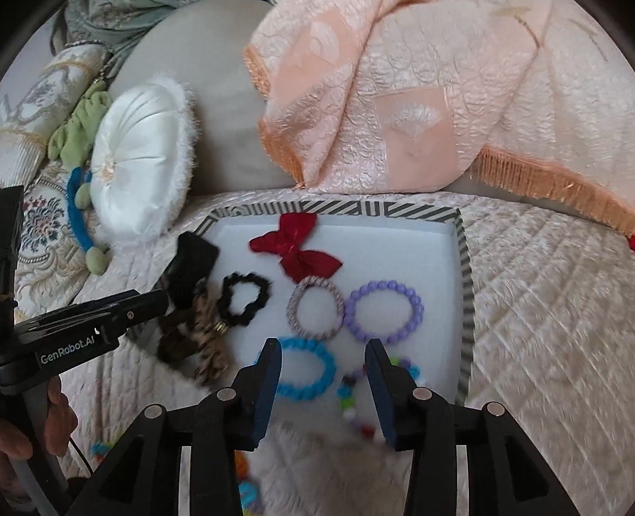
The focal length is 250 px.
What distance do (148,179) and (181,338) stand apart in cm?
31.5

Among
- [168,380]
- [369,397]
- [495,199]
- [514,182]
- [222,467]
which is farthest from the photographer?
[495,199]

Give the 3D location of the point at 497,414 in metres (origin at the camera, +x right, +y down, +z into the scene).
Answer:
(0.061, 0.051, 0.056)

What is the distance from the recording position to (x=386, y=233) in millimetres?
276

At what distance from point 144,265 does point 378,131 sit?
44.4cm

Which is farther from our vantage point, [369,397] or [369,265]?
[369,265]

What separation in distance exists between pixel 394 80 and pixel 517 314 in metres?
0.30

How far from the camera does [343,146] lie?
1.121 ft

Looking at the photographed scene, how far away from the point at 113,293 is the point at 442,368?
517 mm

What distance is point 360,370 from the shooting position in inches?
6.87

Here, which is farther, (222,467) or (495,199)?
(495,199)

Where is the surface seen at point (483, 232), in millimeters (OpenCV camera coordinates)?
(194, -34, 250)

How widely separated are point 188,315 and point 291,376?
12.4 centimetres

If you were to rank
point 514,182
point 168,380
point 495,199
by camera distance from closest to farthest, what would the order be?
point 168,380
point 514,182
point 495,199

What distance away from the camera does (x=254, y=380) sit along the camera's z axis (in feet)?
0.27

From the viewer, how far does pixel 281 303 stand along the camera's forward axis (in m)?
0.24

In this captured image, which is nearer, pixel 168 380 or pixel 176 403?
pixel 176 403

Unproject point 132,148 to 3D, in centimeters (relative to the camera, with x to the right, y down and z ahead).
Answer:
(-34.2, -21.4, 34.4)

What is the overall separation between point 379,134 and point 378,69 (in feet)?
0.31

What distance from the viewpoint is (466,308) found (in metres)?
0.17

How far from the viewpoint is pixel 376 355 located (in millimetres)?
102

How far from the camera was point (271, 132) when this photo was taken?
33.3 cm

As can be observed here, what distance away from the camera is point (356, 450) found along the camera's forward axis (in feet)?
0.45
